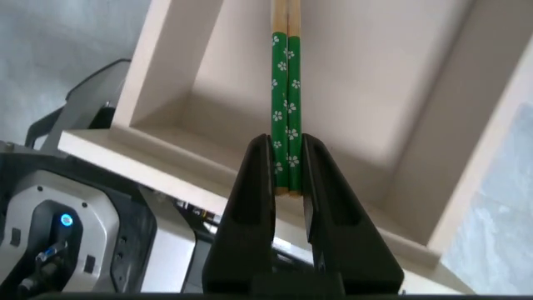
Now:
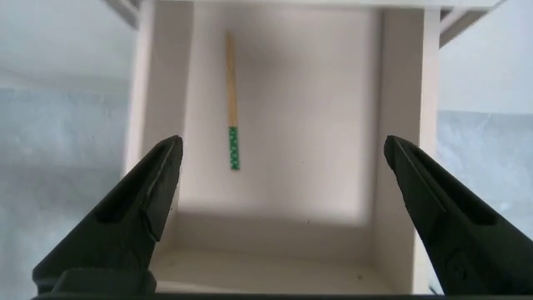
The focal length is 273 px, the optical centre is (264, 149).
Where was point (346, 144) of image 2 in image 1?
[400, 75]
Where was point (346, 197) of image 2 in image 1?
[379, 132]
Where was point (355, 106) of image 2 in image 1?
[426, 34]
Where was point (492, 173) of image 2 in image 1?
[507, 174]
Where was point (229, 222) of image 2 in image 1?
[245, 120]
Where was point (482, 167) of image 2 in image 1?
[500, 165]
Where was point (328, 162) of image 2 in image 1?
[373, 89]
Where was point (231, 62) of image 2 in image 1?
out of view
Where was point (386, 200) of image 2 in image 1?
[425, 144]
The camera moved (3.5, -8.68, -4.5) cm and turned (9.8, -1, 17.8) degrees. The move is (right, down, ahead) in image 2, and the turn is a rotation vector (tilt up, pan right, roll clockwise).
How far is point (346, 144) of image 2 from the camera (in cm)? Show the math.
Same point in image 1: (400, 75)
Lens distortion: small
Corrected for the turn = (400, 75) rotated by (-9.8, 1, -17.8) degrees = (379, 85)
Disparity in y = 85 − 144 = -59 px
Pixels from centre = 85 − 149 = -64 px
Depth = (focal length × move down − pixels from centre × move ahead) ÷ disparity = (273 × (-8.68) − (-64) × (-4.5)) ÷ (-59) = (-2369.64 − 288) ÷ (-59) = -2657.64 ÷ (-59) = 45.0 cm
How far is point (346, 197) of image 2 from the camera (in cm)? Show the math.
Same point in image 1: (379, 132)
Lens distortion: small
Corrected for the turn = (379, 132) rotated by (-9.8, 1, -17.8) degrees = (380, 143)
Disparity in y = 143 − 197 = -54 px
Pixels from centre = 143 − 149 = -6 px
Depth = (focal length × move down − pixels from centre × move ahead) ÷ disparity = (273 × (-8.68) − (-6) × (-4.5)) ÷ (-54) = (-2369.64 − 27) ÷ (-54) = -2396.64 ÷ (-54) = 44.4 cm
